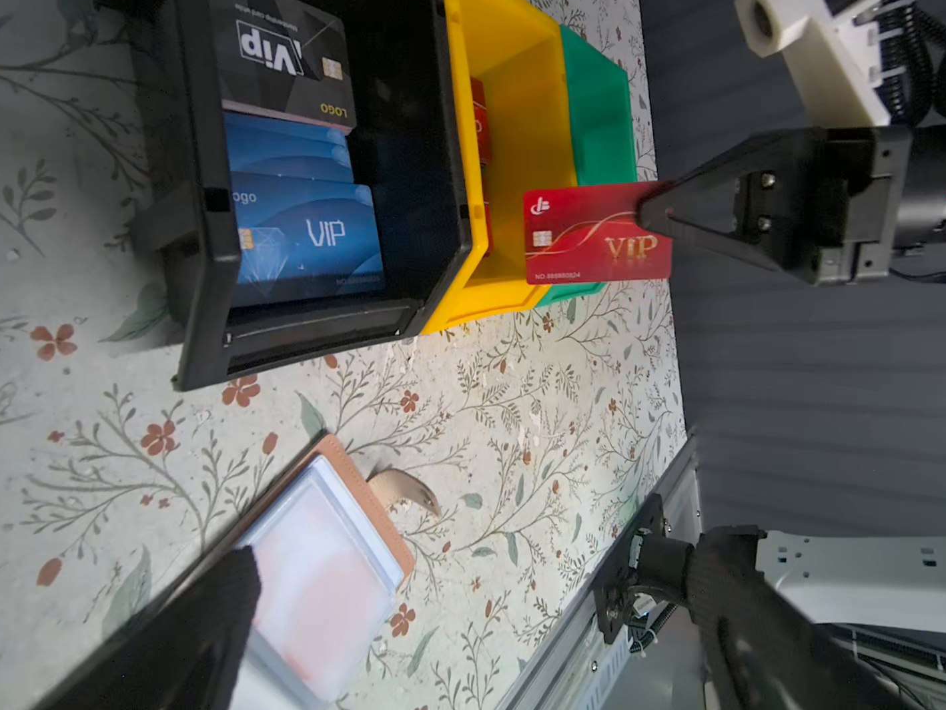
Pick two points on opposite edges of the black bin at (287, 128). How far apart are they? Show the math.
Actual span: about 13.2 cm
Edges: (148, 152), (453, 101)
Span in the image = sqrt((453 - 148)^2 + (152 - 101)^2) = 309 px
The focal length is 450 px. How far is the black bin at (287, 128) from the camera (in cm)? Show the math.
Depth = focal length * actual span / span in the image = 450 * 13.2 / 309 = 19.2 cm
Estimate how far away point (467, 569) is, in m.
0.321
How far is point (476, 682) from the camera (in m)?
0.323
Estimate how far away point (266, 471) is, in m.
0.217
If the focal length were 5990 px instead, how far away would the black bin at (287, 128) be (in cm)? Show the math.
Depth = focal length * actual span / span in the image = 5990 * 13.2 / 309 = 255.9 cm
